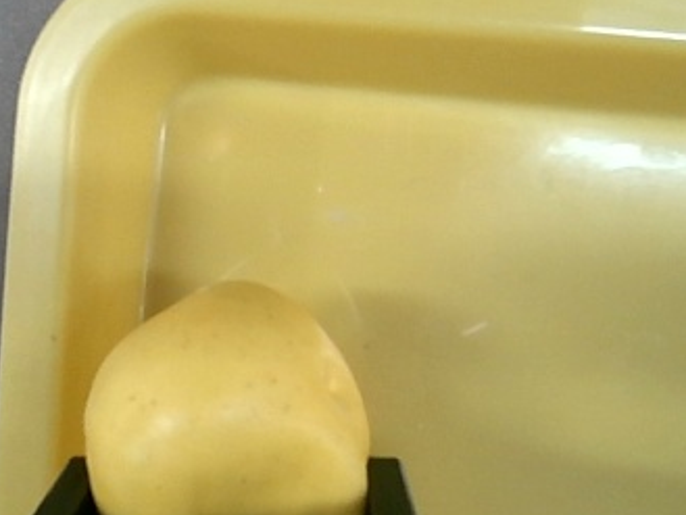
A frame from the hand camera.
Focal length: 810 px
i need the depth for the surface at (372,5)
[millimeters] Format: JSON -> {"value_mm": 165}
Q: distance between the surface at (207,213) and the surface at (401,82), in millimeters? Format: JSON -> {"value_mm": 56}
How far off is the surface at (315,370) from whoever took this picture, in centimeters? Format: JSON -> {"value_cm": 13.3}
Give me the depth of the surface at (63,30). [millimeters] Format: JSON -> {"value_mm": 172}
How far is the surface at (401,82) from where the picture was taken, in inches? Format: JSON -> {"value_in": 7.4}
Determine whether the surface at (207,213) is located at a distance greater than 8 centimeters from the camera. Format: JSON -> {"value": true}
